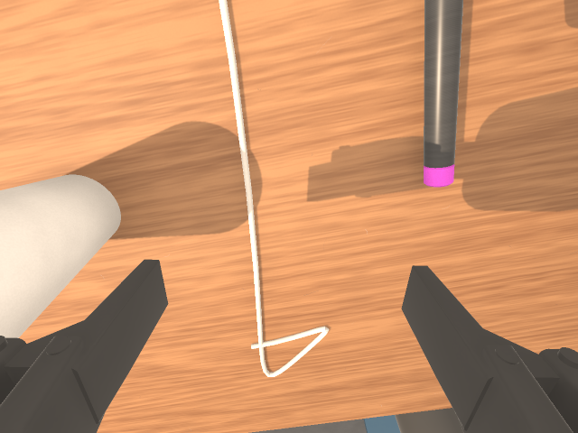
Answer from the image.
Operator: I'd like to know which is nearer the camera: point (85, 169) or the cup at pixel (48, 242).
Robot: That's the cup at pixel (48, 242).
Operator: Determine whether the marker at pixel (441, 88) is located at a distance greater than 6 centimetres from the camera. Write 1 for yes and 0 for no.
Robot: 1
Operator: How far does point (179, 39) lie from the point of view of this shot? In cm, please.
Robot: Roughly 14 centimetres from the viewpoint.
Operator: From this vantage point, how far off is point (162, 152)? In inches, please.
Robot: About 6 inches from the camera.
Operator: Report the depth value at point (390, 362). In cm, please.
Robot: It's 24 centimetres away.
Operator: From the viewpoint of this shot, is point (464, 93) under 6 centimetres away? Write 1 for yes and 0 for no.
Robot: 0
